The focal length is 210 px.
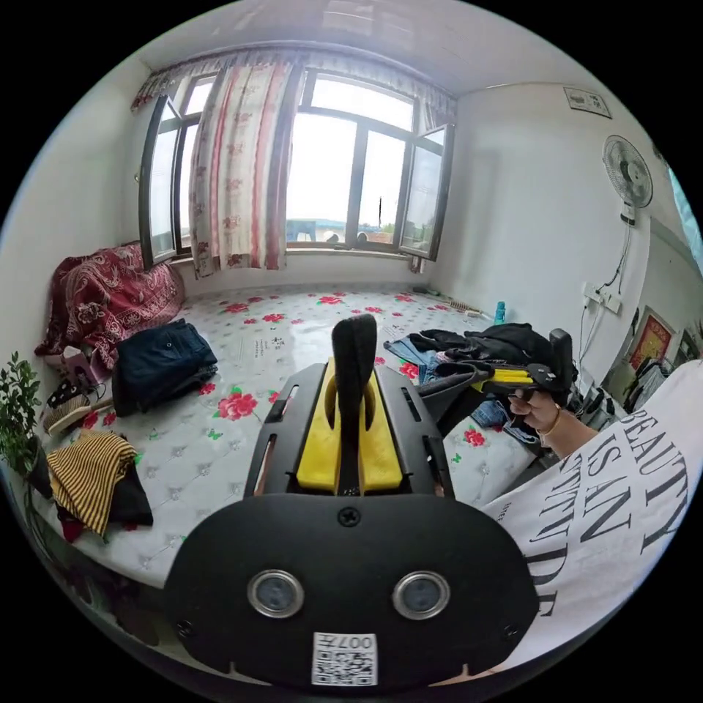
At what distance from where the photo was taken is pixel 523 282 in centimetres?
129.1

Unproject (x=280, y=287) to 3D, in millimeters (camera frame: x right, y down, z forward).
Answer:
(-673, -649, 1794)

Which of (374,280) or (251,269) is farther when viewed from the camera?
(374,280)

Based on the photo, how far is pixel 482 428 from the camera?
0.64 m

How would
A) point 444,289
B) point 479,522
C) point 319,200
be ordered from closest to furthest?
point 479,522 → point 319,200 → point 444,289

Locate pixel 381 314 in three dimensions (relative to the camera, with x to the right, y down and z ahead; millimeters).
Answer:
(213, -312, 1487)

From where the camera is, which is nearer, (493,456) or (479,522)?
(479,522)

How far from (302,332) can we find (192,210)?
143.2 cm

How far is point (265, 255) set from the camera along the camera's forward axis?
1.57 metres

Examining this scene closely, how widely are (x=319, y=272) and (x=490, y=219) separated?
170.4 centimetres

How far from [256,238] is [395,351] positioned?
147.9 cm

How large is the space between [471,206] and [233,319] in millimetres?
2326

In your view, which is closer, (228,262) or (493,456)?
(493,456)

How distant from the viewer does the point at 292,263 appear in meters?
1.72

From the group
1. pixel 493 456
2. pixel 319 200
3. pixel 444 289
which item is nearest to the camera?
pixel 493 456

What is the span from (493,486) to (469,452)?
13.5 centimetres

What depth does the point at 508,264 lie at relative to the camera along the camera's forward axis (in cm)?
137.5

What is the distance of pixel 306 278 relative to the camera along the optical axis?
1849mm

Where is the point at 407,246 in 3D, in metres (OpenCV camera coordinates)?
(0.599, -1.213, 2.034)

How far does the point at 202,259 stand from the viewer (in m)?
1.35

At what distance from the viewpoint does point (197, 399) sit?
63.4cm

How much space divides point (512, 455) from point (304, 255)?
1987 millimetres

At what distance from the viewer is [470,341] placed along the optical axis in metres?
0.93
